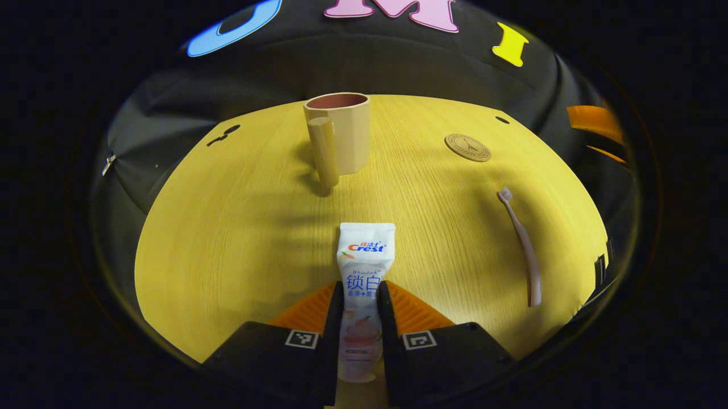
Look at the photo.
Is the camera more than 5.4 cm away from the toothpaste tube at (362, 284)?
yes

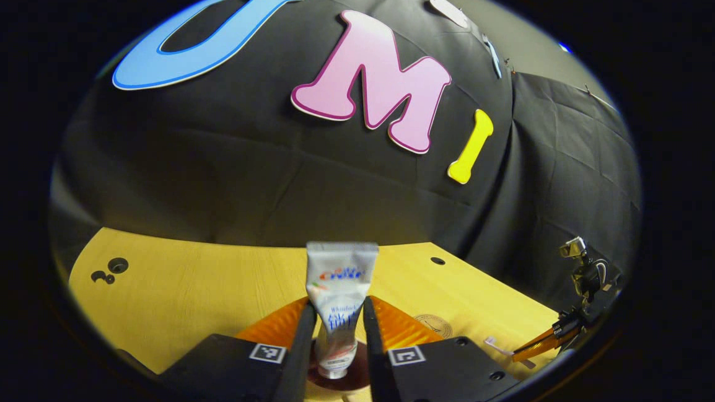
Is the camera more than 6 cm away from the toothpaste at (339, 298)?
yes

